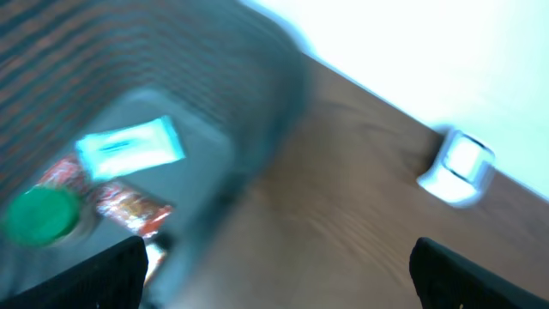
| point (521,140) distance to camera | 554 millimeters |
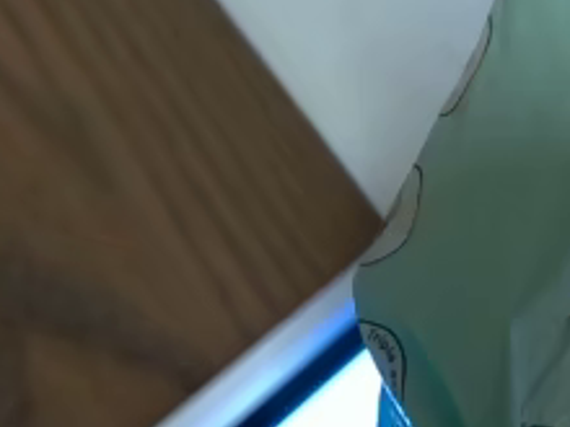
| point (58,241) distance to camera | 229 millimeters |
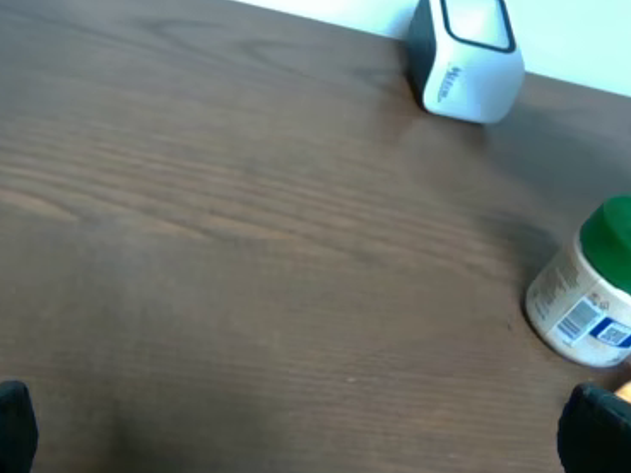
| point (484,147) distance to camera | 494 millimeters |
